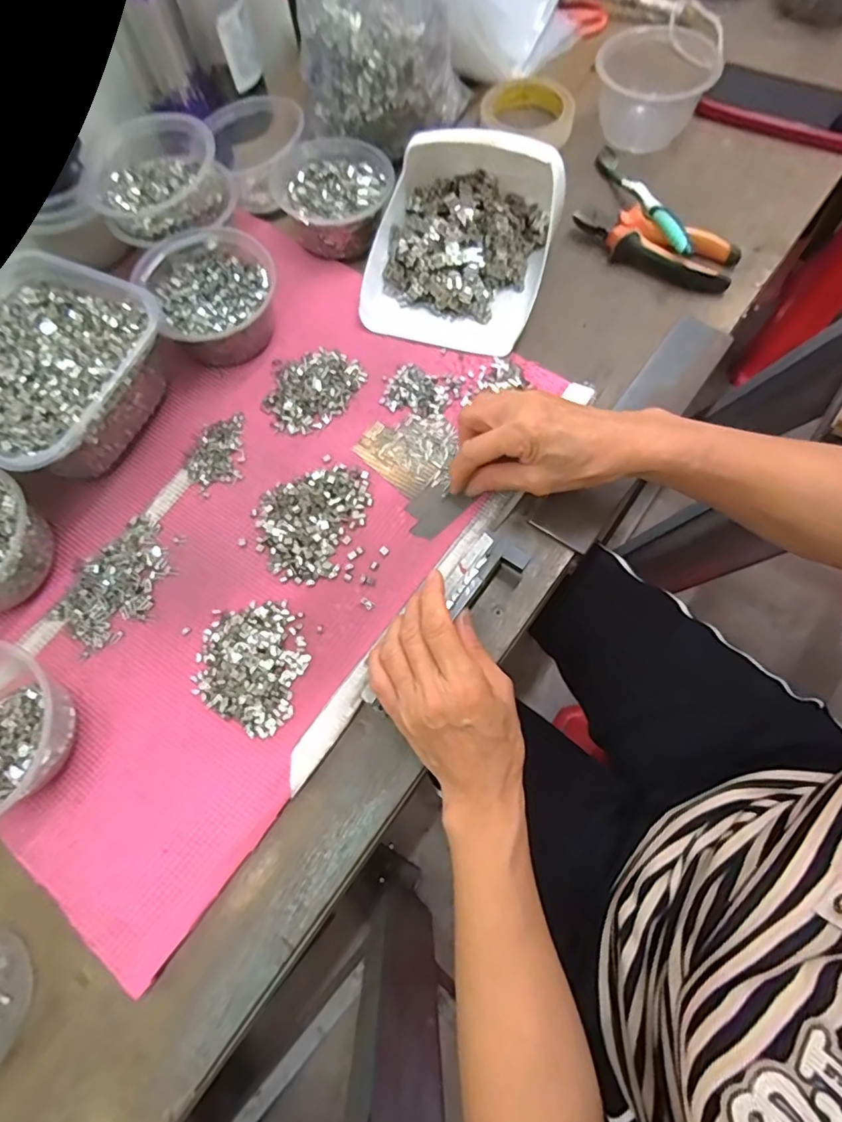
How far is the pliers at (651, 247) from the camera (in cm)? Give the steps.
Edges: (572, 216), (731, 276)
Actual span parallel to the image plane ≈ 15.8 cm
Apparent span = √((731 - 572)² + (276 - 216)²) = 170 px
Focal length ≈ 530 px
Distance = focal length × actual span / apparent span = 530 × 15.8 / 170 = 49.3 cm
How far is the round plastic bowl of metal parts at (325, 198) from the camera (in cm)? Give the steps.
Edges: (269, 184), (394, 184)
Actual span parallel to the image plane ≈ 12.1 cm
Apparent span = 394 - 269 = 125 px
Distance = focal length × actual span / apparent span = 530 × 12.1 / 125 = 51.3 cm
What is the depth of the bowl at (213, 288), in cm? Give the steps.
Edges: (131, 278), (277, 278)
Actual span parallel to the image plane ≈ 12.8 cm
Apparent span = 277 - 131 = 146 px
Distance = focal length × actual span / apparent span = 530 × 12.8 / 146 = 46.5 cm
